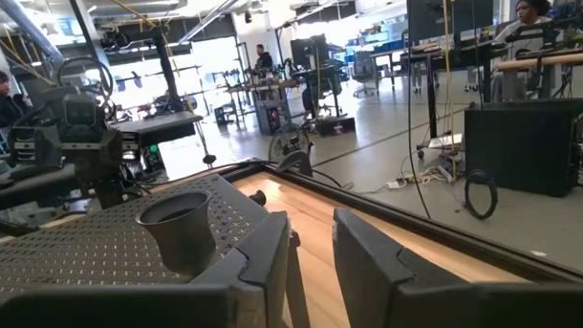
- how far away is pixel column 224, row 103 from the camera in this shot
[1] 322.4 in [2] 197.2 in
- 2
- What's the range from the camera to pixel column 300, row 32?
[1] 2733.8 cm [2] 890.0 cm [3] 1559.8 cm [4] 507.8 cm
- 4
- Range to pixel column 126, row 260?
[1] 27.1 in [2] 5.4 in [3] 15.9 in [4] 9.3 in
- 4
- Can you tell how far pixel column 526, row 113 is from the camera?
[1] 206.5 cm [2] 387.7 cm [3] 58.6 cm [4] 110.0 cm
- 1
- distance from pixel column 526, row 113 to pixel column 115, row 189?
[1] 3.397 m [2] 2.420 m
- 2
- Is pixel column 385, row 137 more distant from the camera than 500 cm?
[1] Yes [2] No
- 2
